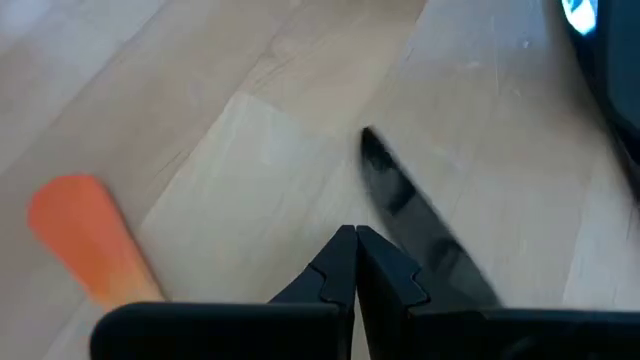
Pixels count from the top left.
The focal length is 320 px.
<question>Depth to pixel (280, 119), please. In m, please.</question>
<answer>about 0.120 m</answer>
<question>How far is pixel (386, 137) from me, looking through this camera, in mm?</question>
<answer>about 123 mm</answer>
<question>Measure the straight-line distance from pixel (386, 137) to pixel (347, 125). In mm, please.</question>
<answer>about 15 mm</answer>
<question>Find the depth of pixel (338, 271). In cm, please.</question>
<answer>about 7.2 cm</answer>
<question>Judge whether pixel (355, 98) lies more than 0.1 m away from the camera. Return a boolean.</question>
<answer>true</answer>
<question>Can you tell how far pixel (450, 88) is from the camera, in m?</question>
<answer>about 0.132 m</answer>
